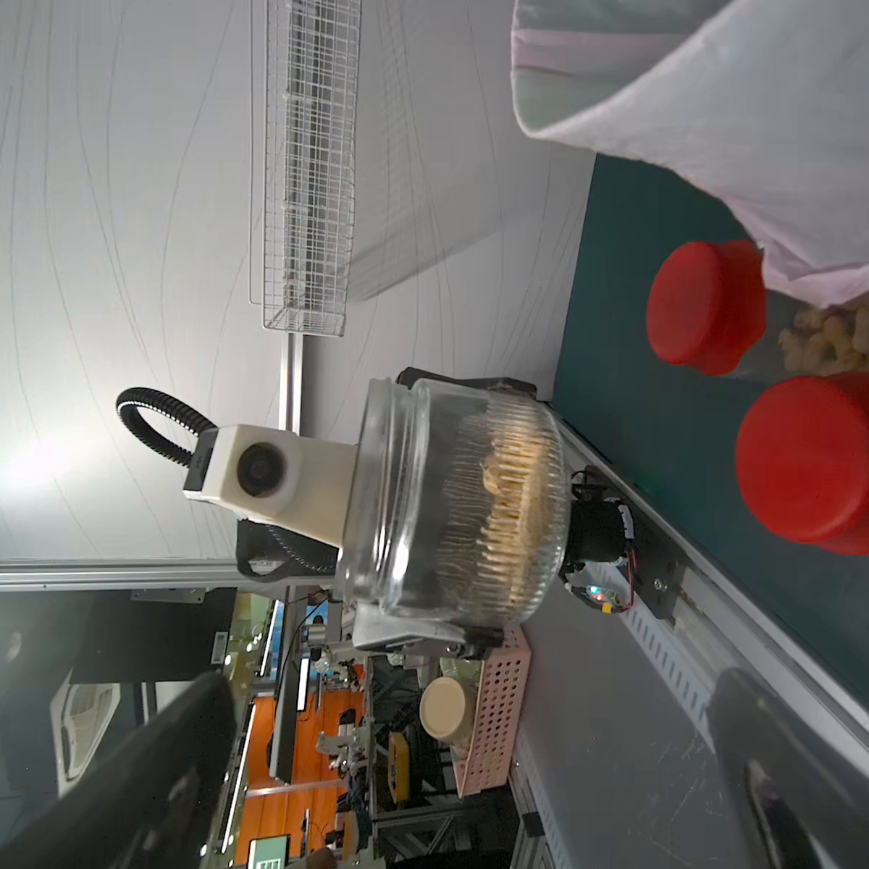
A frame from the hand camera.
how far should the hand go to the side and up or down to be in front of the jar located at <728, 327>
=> 13.6 centimetres to the right, 1.4 centimetres up.
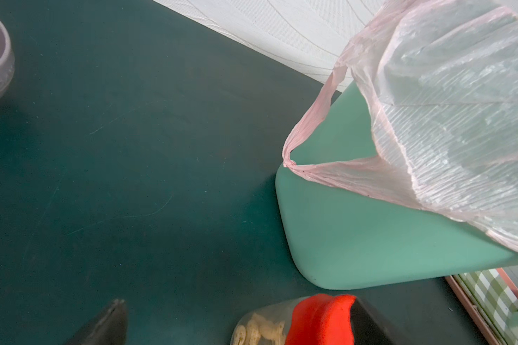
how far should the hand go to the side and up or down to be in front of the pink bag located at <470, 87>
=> 12.9 centimetres to the right, 7.2 centimetres up.
